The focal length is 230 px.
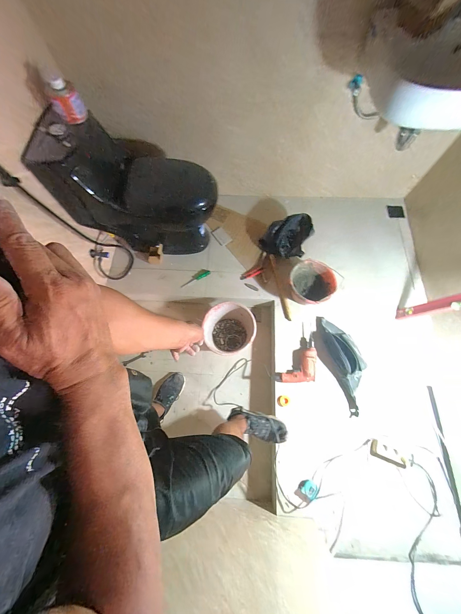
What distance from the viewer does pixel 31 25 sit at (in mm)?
849

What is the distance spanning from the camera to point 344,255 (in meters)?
1.54

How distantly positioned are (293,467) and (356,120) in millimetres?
1755

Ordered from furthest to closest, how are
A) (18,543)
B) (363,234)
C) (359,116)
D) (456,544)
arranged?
1. (363,234)
2. (359,116)
3. (456,544)
4. (18,543)

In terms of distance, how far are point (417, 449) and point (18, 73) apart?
2.29m

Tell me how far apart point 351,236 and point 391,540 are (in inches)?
62.57

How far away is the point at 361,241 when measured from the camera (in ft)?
5.14

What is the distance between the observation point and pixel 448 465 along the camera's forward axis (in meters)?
1.06

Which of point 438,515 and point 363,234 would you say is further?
point 363,234

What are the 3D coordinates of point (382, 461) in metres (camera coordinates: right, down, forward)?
(0.696, 0.707, 1.051)

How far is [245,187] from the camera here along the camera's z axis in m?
1.65

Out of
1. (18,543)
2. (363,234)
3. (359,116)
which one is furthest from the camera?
(363,234)

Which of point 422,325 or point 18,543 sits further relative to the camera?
point 422,325

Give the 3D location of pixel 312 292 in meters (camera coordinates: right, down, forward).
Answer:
(0.458, -0.084, 1.287)

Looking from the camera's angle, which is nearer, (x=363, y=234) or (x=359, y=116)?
(x=359, y=116)

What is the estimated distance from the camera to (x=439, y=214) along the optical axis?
1.46 meters

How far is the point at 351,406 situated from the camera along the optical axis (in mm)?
1126

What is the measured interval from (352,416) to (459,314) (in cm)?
73.5

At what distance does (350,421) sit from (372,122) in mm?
1522

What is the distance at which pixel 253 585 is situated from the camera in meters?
0.65

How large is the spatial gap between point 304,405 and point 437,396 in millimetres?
673

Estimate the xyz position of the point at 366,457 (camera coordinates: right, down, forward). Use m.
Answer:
(0.627, 0.693, 1.054)

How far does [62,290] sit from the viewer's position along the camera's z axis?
0.637ft
